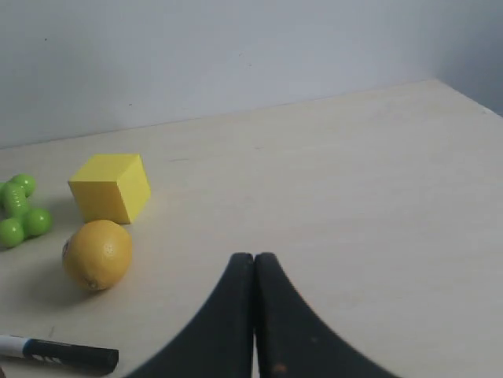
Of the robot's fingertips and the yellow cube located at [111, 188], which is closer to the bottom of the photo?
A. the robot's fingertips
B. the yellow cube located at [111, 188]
A. the robot's fingertips
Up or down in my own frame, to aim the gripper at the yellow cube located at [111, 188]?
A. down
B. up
A. down
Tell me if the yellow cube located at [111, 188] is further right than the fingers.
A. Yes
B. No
B. No
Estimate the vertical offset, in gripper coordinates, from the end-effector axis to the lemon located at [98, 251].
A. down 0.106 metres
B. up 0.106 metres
A. down 0.106 metres
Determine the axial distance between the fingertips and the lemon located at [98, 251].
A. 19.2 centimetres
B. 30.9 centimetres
A. 19.2 centimetres
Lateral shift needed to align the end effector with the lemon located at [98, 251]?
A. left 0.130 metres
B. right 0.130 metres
A. left 0.130 metres
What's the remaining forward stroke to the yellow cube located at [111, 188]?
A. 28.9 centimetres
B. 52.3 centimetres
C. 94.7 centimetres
A. 28.9 centimetres
